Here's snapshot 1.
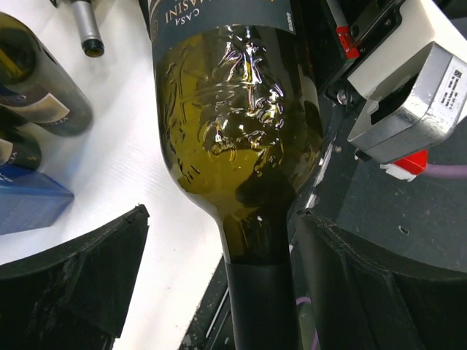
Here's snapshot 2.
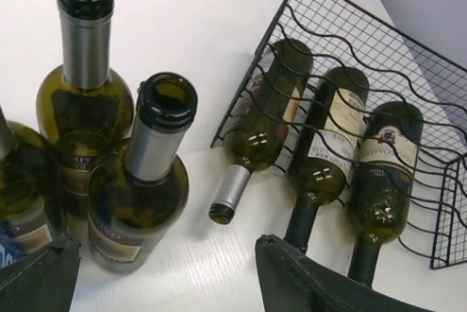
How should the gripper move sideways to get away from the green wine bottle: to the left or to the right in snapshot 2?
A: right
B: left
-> B
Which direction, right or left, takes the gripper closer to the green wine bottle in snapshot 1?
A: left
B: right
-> A
